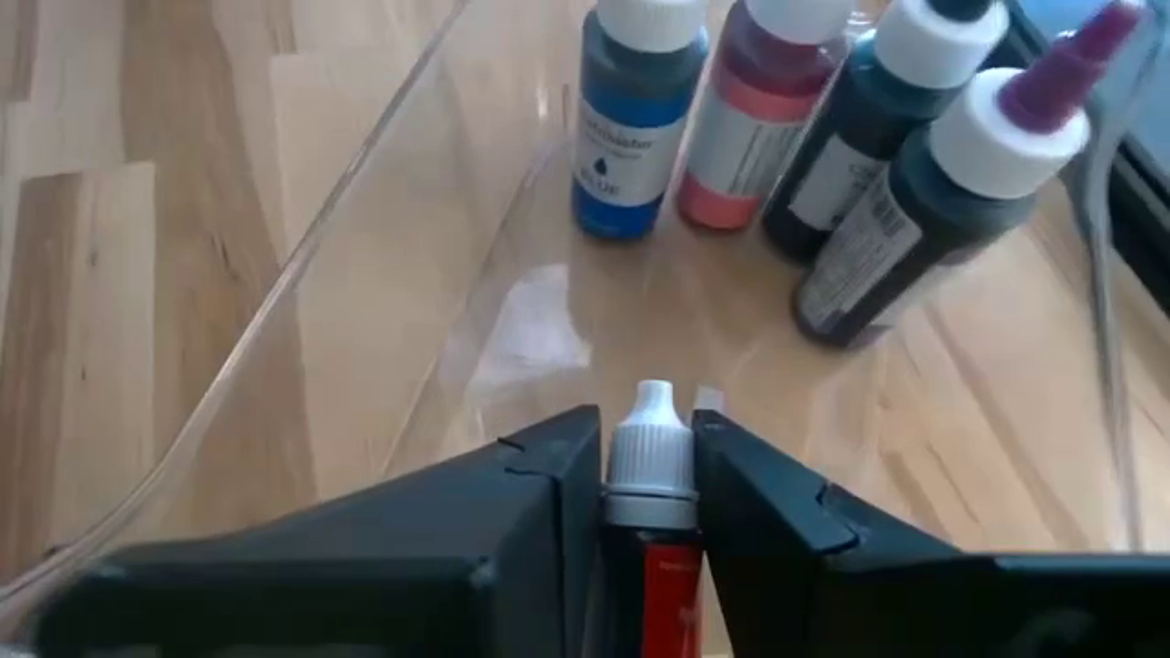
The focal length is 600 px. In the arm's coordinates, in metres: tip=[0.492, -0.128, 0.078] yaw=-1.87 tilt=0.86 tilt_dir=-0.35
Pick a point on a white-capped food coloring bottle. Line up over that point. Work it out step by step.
White-capped food coloring bottle: pixel (649, 459)
Where the gripper would land: (653, 432)
Gap right in the image ≈ -0.003 m
Gap up in the image ≈ -0.009 m
Image right, in the arm's axes = (cos(yaw), sin(yaw)) = (cos(-1.87), sin(-1.87)) = (-0.295, -0.956)
Image up, in the arm's axes = (-sin(yaw), cos(yaw)) = (0.956, -0.295)
Move = gap right × image right + gap up × image up = -0.003 × (-0.295, -0.956) + (-0.009) × (0.956, -0.295) = (-0.008, 0.006) m
Target = tip + move = (0.492, -0.128) + (-0.008, 0.006) = (0.484, -0.122) m
Distance to move = √((-0.008)² + 0.006²) = 0.010 m
Lined up to begin with (within 0.02 m)? 0.010 < 0.02, so yes
